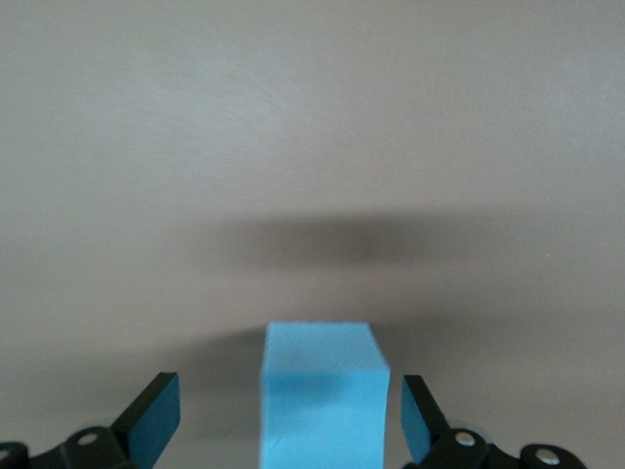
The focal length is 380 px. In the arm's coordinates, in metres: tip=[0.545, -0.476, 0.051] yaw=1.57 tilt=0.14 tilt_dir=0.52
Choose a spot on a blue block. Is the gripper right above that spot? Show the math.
Blue block: at (321, 392)
Going straight down, the gripper lands at: (291, 381)
Gap right in the image ≈ 0.012 m
Gap up in the image ≈ -0.003 m
Image right, in the arm's axes = (cos(yaw), sin(yaw)) = (cos(1.57), sin(1.57)) = (0.001, 1.000)
Image up, in the arm's axes = (-sin(yaw), cos(yaw)) = (-1.000, 0.001)
Move = gap right * image right + gap up * image up = 0.012 * (0.001, 1.000) + (-0.003) * (-1.000, 0.001) = (0.003, 0.012) m
Target = tip + move = (0.545, -0.476) + (0.003, 0.012) = (0.548, -0.464) m
Distance to move = sqrt(0.003^2 + 0.012^2) = 0.012 m
Lined up (within 0.02 m)? 0.012 < 0.02, so yes
